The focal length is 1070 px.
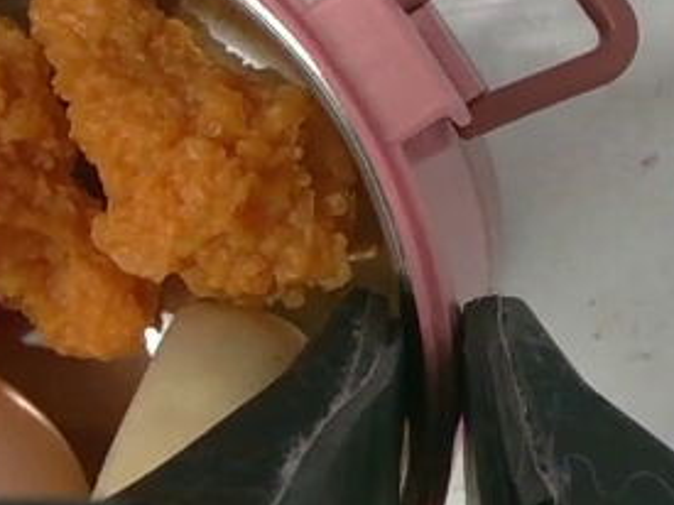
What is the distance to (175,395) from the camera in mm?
160

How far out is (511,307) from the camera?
131 millimetres

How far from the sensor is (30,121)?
17.0 cm

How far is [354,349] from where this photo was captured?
11.7 cm

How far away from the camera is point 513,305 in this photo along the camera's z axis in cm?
13.1

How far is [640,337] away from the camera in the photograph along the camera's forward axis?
28.8 cm

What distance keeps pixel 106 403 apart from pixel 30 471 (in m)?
0.015

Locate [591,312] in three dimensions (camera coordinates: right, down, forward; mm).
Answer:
(71, 16, 289)

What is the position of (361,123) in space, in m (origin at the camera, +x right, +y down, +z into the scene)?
(0.003, -0.016, 0.132)

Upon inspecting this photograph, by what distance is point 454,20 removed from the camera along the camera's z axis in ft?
0.932

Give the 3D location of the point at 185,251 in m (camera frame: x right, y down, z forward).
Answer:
(-0.021, 0.000, 0.157)

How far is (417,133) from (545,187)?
157 millimetres

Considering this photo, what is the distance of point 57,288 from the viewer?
174 millimetres

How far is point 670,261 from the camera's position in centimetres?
28.3

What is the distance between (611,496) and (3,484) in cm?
12.2
